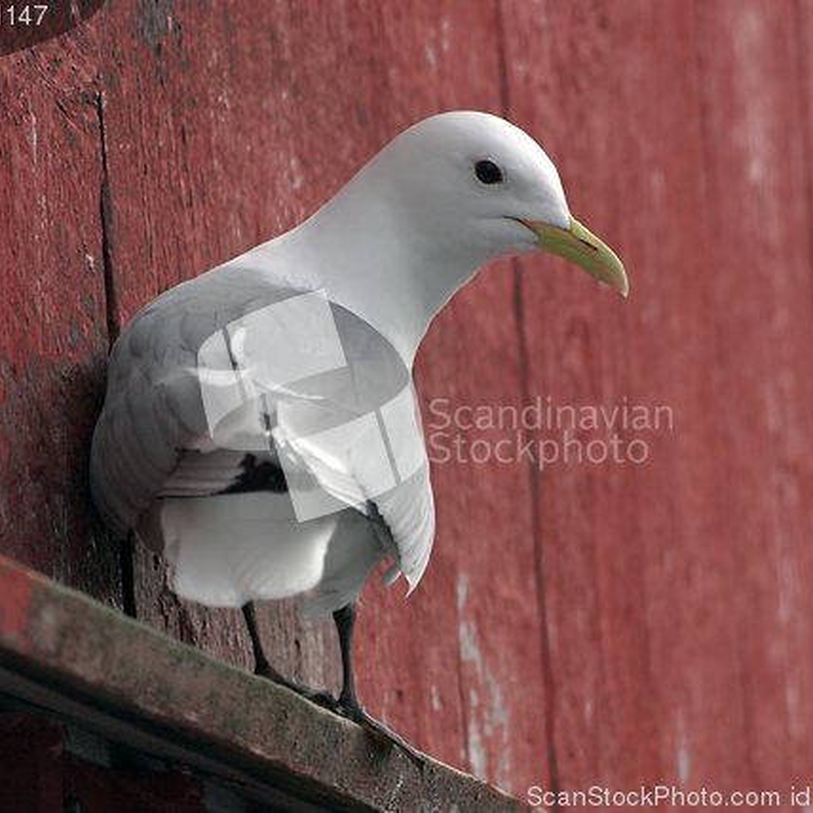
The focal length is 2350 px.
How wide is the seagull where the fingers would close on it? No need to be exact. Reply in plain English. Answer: I'd estimate 12 cm.
